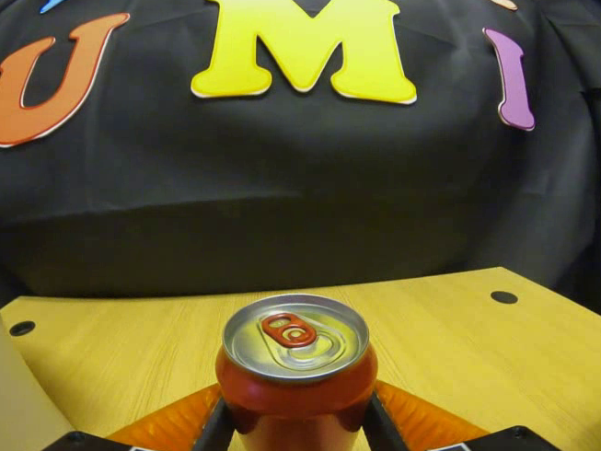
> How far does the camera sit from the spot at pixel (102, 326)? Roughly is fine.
35 cm
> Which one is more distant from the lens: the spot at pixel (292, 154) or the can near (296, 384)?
The spot at pixel (292, 154)
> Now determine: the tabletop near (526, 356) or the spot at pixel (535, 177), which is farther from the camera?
The spot at pixel (535, 177)
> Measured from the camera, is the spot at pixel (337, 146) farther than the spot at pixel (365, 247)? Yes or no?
No
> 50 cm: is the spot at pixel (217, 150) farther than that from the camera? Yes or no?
No
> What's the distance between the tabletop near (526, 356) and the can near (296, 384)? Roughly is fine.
36 cm
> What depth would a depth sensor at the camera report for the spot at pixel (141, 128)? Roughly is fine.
38 cm
